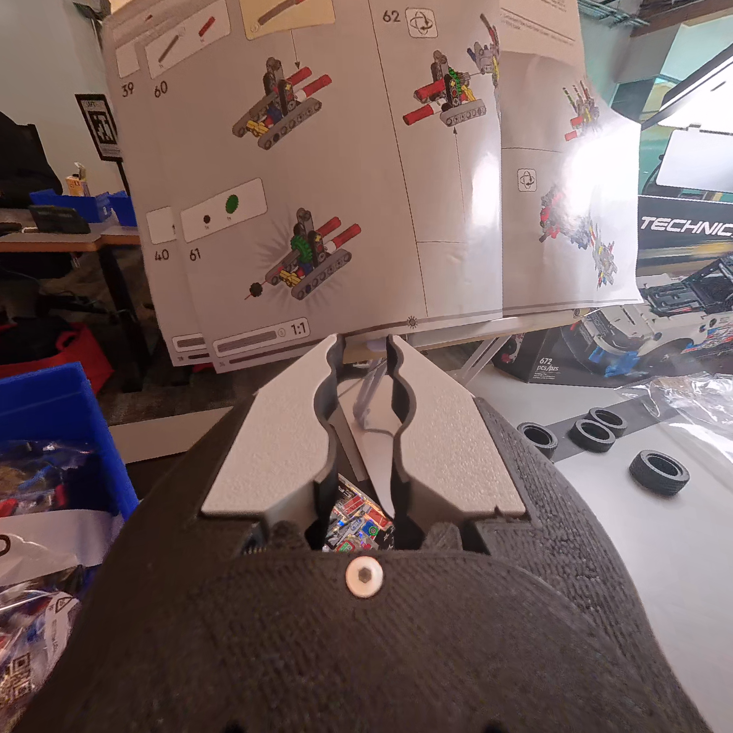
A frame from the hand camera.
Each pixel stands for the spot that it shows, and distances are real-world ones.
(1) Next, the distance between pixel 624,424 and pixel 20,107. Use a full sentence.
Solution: Measured in 3D, the distance from pixel 624,424 to pixel 20,107 is 453 centimeters.
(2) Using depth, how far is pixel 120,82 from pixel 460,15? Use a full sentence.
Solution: The actual distance between pixel 120,82 and pixel 460,15 is close to 19 centimeters.
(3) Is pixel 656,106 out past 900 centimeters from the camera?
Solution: No.
